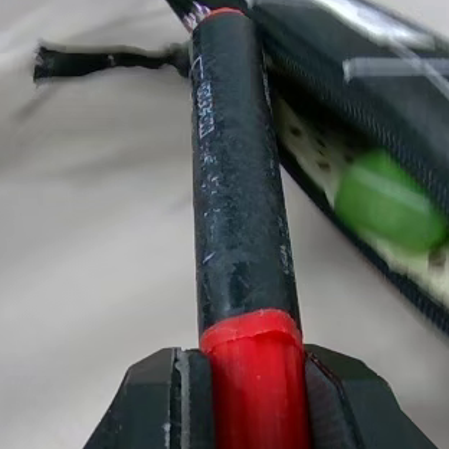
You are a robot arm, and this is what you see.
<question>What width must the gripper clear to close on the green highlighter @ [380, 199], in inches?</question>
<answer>approximately 0.7 inches</answer>
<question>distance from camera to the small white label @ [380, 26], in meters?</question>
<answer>approximately 0.148 meters</answer>
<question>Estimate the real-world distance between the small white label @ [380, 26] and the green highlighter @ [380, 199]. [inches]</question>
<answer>approximately 2.1 inches</answer>
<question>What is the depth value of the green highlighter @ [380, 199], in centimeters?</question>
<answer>approximately 12.8 centimeters</answer>
